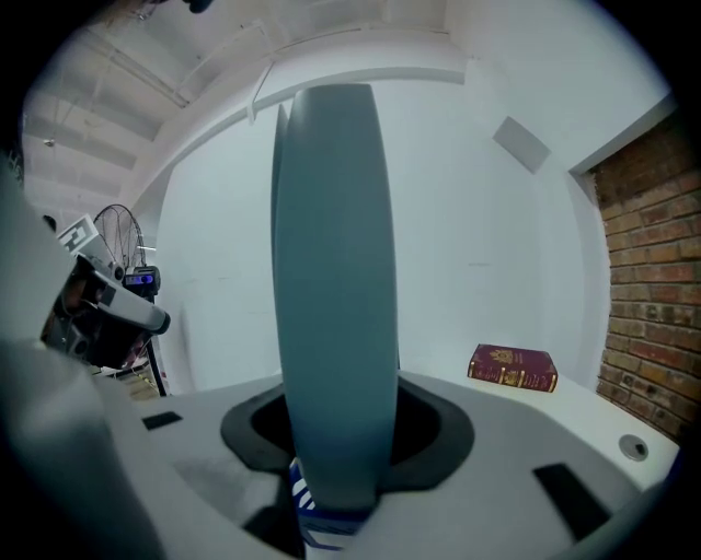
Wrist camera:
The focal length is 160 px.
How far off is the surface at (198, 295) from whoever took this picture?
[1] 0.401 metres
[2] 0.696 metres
2
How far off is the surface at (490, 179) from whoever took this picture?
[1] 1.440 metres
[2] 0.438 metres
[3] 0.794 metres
2
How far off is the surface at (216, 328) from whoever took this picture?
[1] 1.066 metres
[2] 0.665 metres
2
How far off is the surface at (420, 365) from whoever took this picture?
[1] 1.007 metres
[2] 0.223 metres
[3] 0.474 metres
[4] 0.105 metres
3
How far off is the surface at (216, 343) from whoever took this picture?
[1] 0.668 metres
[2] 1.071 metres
1
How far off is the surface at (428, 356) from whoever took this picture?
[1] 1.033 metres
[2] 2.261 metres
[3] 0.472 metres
3
